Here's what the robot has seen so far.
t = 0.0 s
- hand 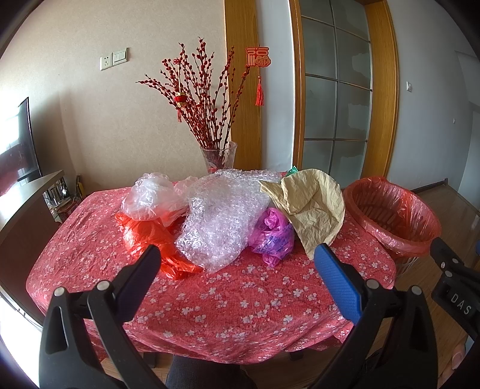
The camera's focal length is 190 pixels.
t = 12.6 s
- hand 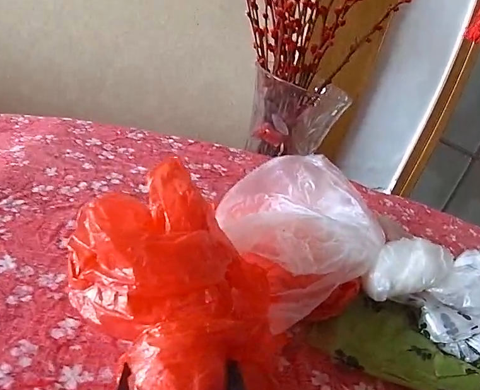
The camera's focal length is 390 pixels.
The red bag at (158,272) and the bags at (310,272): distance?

Roughly 8.3cm

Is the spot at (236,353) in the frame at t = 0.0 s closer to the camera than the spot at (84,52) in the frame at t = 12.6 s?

Yep

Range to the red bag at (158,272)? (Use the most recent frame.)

Roughly 10.9cm

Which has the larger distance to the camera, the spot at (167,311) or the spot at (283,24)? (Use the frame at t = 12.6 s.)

The spot at (283,24)

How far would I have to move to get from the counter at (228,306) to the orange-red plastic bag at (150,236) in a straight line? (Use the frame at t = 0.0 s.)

Roughly 14.5cm

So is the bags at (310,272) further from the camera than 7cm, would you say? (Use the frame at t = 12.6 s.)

Yep

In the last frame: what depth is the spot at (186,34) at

Roughly 73.3cm

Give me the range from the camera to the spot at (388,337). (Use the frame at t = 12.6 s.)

Roughly 18.6cm

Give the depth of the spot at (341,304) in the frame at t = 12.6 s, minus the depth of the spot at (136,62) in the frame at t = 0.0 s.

-45.0cm

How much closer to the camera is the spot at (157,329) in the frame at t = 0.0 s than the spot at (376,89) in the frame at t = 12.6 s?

69.1cm

